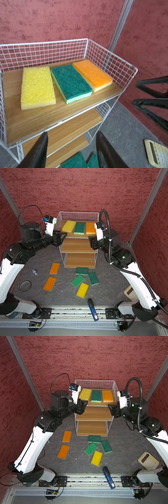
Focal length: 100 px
Q: how far do I still have to push forward to be even with the top tier at pixel column 31, row 120
Report lengths in inches.
A: 2.8 inches.
Q: Where is the top tier at pixel column 31, row 120 left-right relative to the gripper fingers, and how far, in inches?
A: Left by 2.9 inches.
